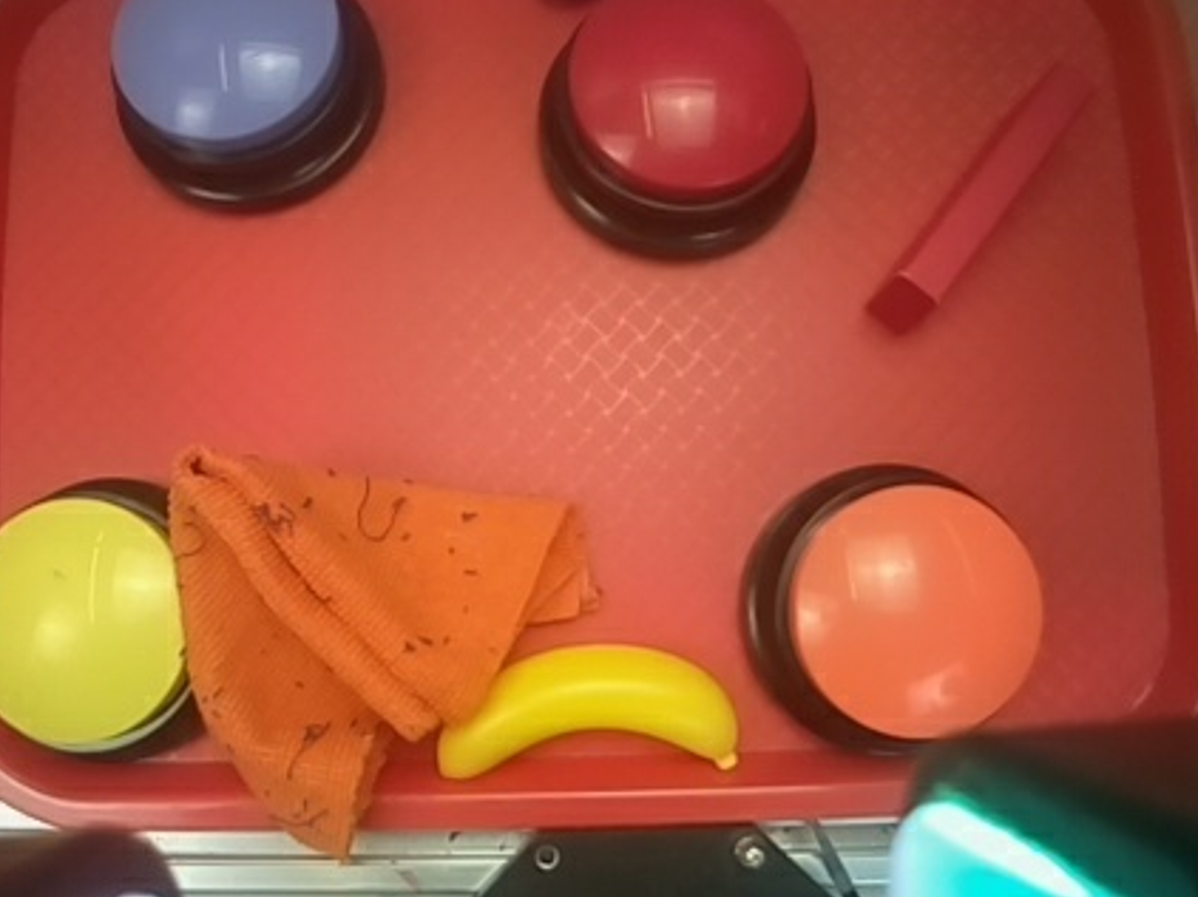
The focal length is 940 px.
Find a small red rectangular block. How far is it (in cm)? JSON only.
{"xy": [983, 194], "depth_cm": 28.0}
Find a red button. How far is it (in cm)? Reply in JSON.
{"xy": [682, 95], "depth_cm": 27.0}
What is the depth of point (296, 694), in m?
0.258
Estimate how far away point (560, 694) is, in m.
0.271
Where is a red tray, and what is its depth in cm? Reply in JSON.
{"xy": [543, 339], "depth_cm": 30.0}
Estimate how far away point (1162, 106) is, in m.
0.293
